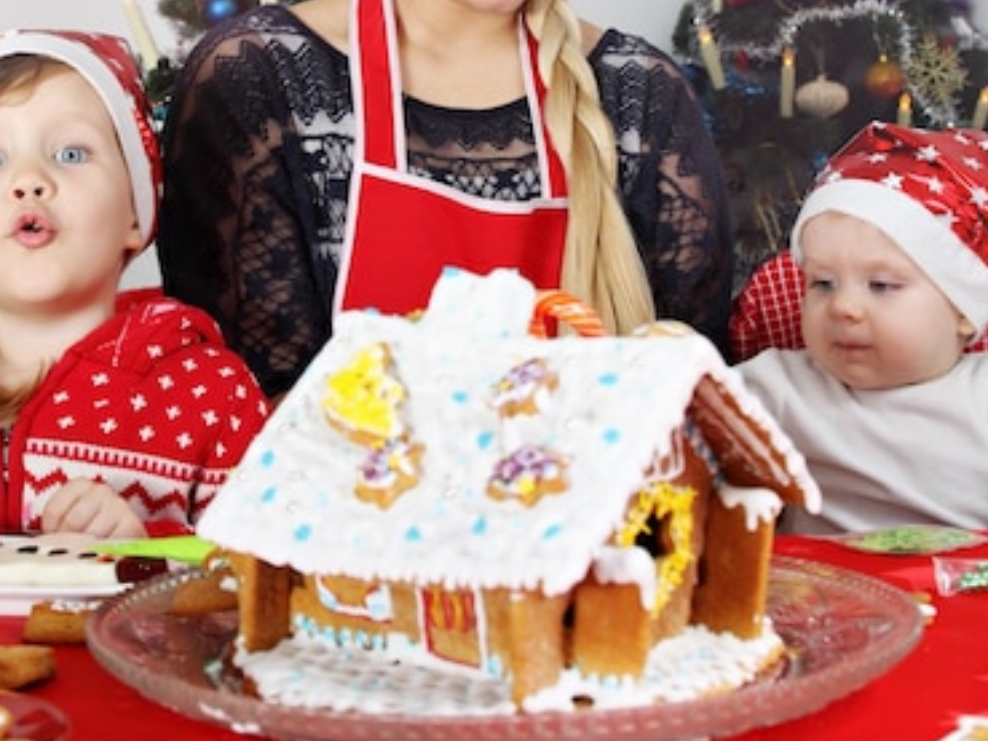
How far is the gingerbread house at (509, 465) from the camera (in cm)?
96.2
